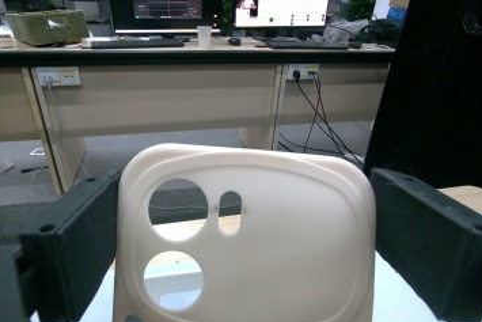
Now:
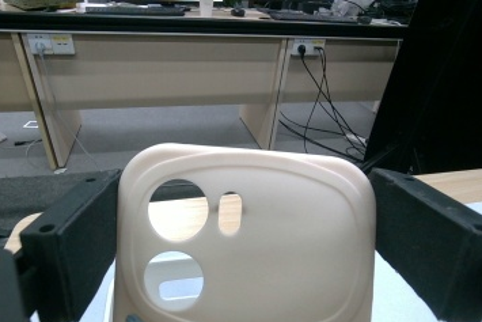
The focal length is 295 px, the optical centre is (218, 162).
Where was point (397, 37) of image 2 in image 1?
[386, 60]
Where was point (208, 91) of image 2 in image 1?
[208, 116]
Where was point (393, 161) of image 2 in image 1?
hidden
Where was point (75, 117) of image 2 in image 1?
[80, 144]
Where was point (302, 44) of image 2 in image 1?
[296, 69]
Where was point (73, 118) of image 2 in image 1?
[79, 145]
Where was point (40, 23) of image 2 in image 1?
[49, 59]
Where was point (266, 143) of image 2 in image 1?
hidden
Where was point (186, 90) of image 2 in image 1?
[187, 115]
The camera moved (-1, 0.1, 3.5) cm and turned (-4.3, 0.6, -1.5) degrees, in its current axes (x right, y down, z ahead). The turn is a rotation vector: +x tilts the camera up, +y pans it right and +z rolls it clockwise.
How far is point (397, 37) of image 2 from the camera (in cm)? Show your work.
In image 1: (386, 60)
Lens distortion: small
Corrected for the turn = (386, 60) rotated by (4.3, -0.6, 1.5) degrees = (390, 40)
Shift in x = 390 - 397 = -7 px, too small to triangulate
Estimated depth ≈ 115.9 cm
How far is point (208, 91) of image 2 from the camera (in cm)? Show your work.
In image 1: (208, 116)
Lens distortion: small
Corrected for the turn = (208, 116) rotated by (4.3, -0.6, 1.5) degrees = (206, 93)
Shift in x = 206 - 208 = -2 px, too small to triangulate
Estimated depth ≈ 158.1 cm
